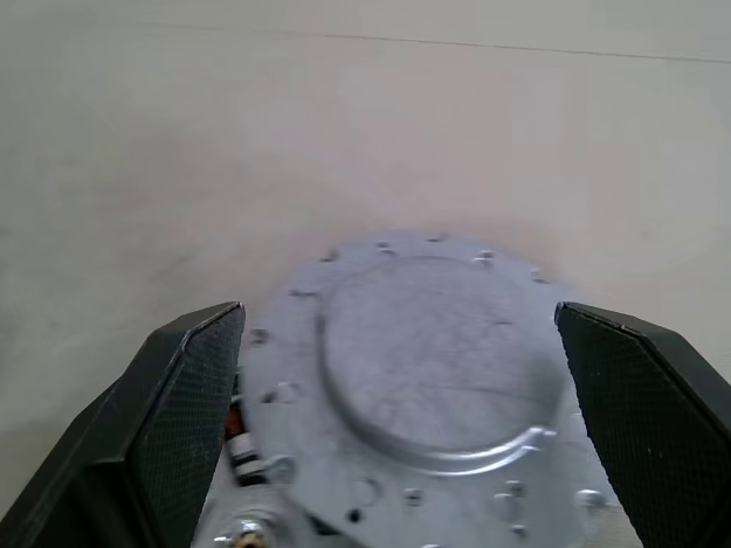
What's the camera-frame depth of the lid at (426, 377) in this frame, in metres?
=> Depth: 0.100 m.
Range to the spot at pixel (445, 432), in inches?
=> About 3.6 in from the camera.
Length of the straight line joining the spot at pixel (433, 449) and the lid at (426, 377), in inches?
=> It's about 0.6 in.
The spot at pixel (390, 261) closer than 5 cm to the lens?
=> no
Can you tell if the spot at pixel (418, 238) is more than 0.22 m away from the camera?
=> no
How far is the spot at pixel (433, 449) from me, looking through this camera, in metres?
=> Its depth is about 0.090 m.
